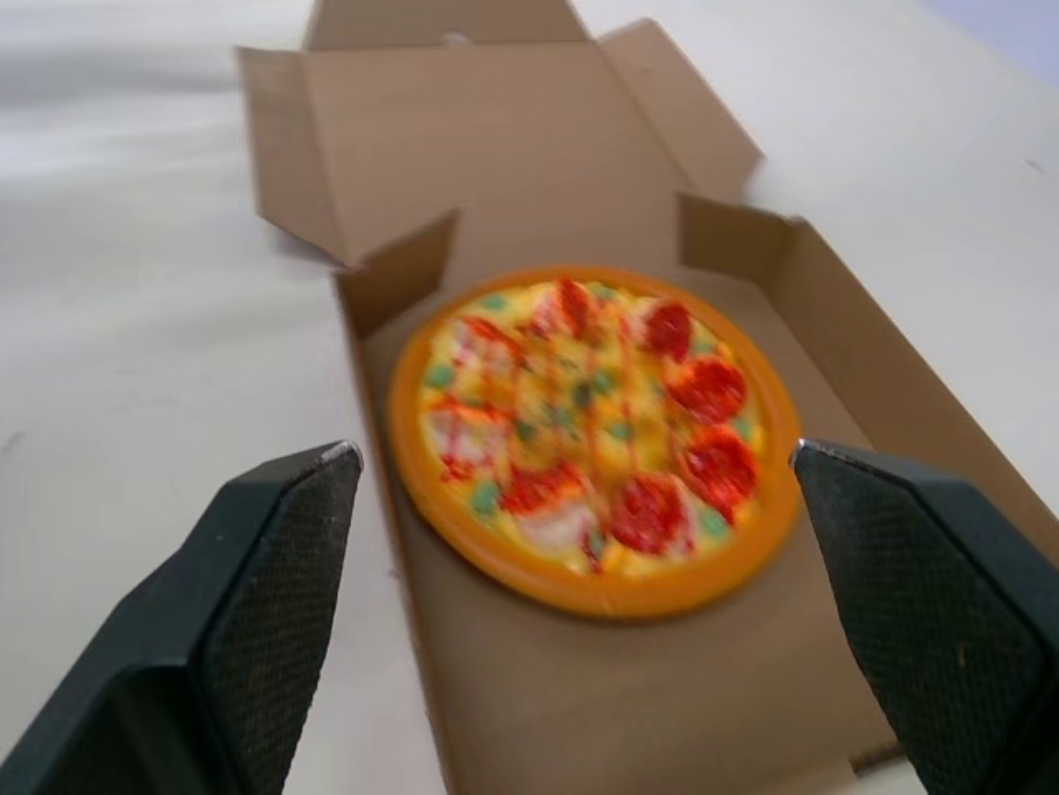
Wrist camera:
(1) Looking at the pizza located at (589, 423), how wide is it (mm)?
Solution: 144 millimeters
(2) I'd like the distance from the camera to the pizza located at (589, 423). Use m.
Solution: It's roughly 0.266 meters from the lens.
